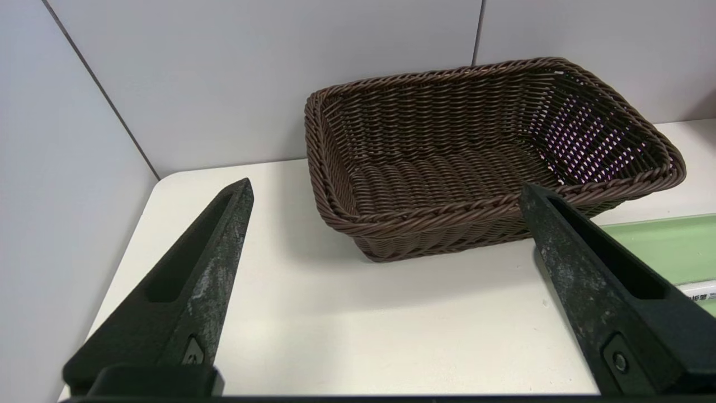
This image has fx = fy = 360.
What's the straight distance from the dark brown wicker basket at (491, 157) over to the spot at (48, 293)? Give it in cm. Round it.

45 cm

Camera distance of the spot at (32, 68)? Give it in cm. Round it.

30 cm

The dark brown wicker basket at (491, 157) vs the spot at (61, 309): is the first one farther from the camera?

Yep

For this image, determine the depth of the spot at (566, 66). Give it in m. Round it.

0.38 m

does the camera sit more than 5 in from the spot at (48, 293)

Yep

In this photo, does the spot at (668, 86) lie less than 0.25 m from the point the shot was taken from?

Nope

